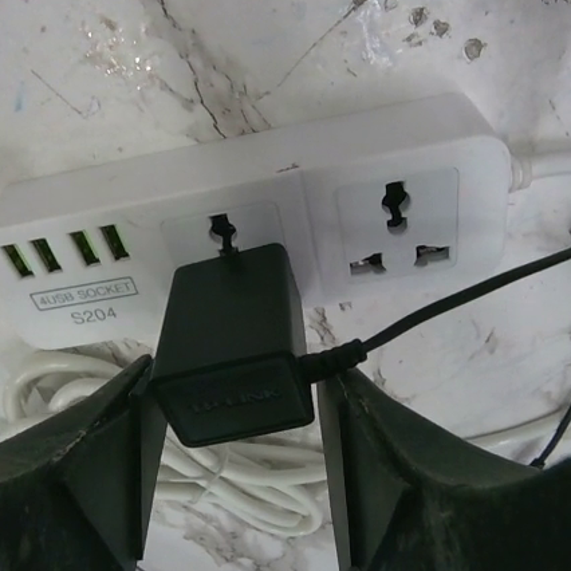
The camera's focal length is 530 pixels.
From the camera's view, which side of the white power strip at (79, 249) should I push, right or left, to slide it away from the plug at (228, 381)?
right
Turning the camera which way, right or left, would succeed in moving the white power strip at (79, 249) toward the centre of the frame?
left
